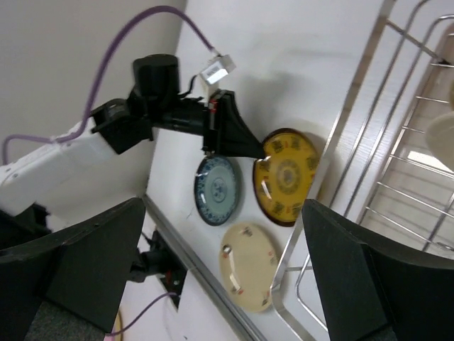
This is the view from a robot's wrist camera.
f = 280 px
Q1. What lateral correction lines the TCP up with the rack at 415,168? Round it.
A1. right 8 inches

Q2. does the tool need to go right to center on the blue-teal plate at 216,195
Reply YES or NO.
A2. NO

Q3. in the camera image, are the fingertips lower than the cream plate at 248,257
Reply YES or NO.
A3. NO

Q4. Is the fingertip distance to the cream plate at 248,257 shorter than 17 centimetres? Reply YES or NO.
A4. NO

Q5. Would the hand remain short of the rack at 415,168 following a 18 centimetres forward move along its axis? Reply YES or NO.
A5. NO

